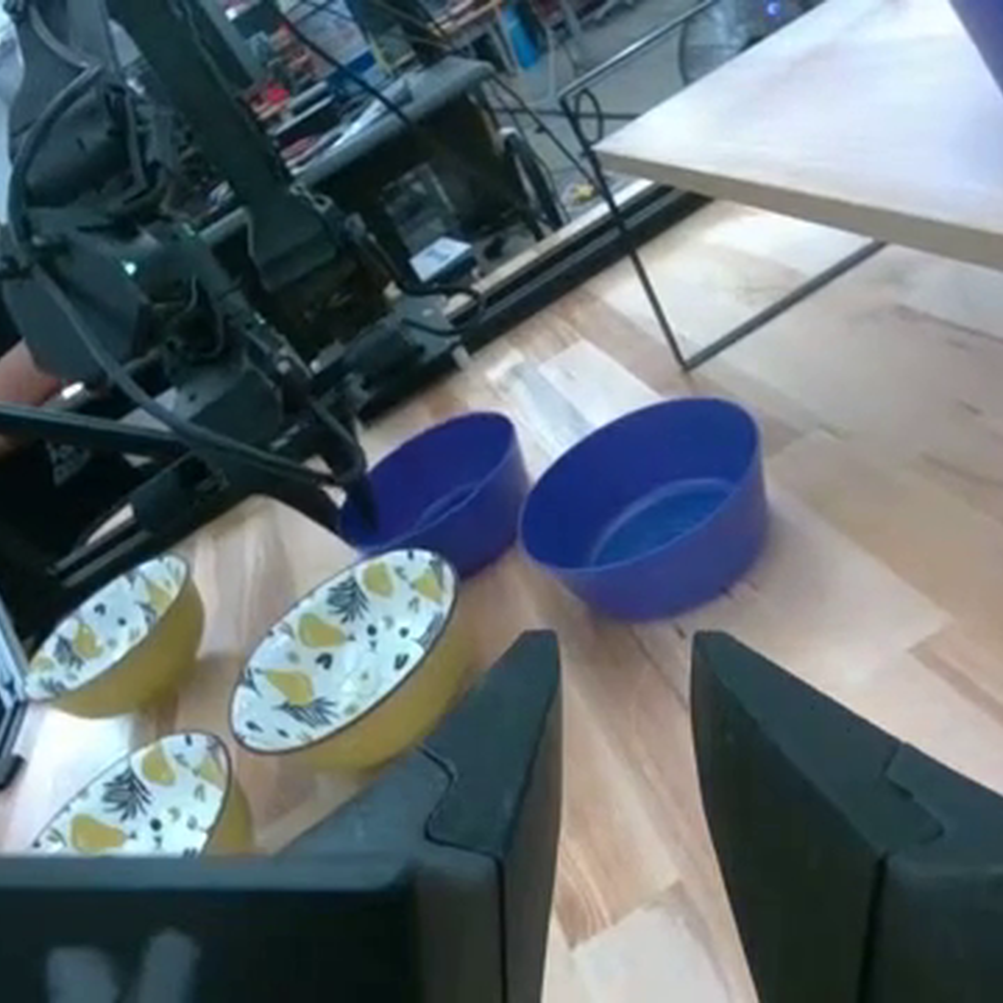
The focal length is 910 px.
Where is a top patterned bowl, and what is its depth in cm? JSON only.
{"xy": [358, 664], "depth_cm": 46.0}
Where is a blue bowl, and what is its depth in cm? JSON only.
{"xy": [650, 511], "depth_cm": 47.1}
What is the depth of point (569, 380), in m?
0.654
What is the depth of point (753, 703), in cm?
8.4
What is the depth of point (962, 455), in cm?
39.4
